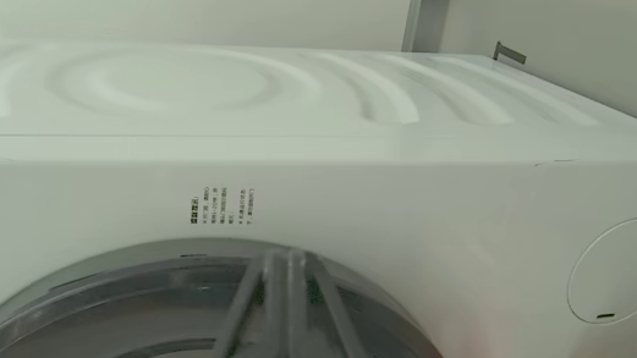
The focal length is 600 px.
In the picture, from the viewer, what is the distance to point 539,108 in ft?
1.931

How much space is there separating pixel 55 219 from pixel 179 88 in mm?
203

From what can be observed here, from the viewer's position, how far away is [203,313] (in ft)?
1.369

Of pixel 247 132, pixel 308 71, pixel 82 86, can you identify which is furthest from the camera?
pixel 308 71

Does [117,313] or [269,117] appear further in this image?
[269,117]

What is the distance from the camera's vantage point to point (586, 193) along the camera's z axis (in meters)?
0.466

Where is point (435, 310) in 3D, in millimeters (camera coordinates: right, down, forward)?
(91, 104, 474)

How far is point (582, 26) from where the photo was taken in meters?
0.759

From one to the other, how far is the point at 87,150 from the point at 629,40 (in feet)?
1.897

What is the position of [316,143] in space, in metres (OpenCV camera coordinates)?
(-0.003, -0.026, 0.449)

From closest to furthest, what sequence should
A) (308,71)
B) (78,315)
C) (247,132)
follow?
(78,315) → (247,132) → (308,71)

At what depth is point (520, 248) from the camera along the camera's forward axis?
0.469 meters

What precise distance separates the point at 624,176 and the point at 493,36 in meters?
0.540

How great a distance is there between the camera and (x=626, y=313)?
0.509m

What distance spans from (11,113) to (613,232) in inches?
18.68

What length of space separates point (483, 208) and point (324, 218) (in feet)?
0.387

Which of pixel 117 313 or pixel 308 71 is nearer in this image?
pixel 117 313

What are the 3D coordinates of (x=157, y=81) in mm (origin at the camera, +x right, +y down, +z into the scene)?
(-153, -92, 571)

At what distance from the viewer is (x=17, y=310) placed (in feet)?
1.249

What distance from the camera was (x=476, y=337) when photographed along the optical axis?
0.489 meters

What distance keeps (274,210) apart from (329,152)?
0.058m

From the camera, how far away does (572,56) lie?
778 millimetres
